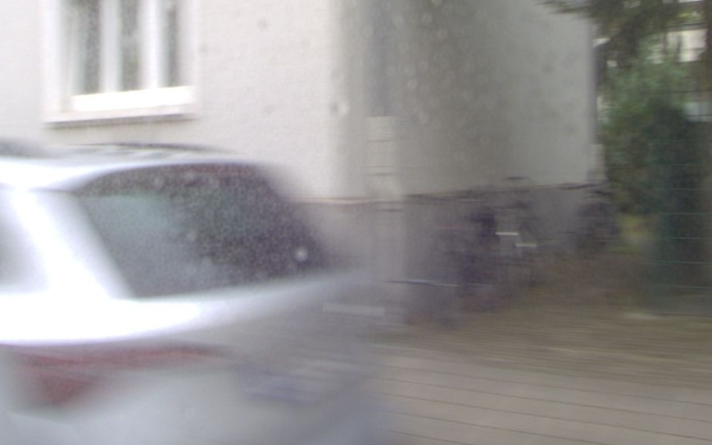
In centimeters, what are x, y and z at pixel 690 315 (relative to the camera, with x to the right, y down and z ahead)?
(281, 74, 724)

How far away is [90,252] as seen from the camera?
203 centimetres

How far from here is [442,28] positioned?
8330 millimetres

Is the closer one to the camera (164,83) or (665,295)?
(164,83)

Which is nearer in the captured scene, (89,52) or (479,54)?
(89,52)

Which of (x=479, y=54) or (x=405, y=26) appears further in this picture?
(x=479, y=54)

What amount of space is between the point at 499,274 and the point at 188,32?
3.63m

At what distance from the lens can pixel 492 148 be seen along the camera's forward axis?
9834 millimetres

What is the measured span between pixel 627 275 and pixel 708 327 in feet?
11.5

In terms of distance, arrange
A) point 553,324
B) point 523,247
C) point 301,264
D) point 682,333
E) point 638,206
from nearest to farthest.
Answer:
point 301,264
point 682,333
point 553,324
point 523,247
point 638,206

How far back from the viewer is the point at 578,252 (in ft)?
44.1

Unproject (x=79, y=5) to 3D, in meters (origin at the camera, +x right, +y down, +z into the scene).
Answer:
(-2.85, -2.15, 7.95)

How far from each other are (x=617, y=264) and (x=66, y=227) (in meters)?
10.8

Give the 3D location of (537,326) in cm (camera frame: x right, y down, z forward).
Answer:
(155, 86, 724)

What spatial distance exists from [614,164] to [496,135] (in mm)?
11196

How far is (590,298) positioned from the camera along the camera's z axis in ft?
28.5

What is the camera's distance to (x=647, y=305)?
26.1ft

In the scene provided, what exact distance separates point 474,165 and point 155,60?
385cm

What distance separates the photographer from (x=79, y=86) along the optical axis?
7851 mm

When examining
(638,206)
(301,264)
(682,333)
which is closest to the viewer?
(301,264)

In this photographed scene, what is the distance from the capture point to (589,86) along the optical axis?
15.1 metres

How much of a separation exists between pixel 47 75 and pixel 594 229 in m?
8.09

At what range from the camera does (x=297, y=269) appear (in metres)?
2.49
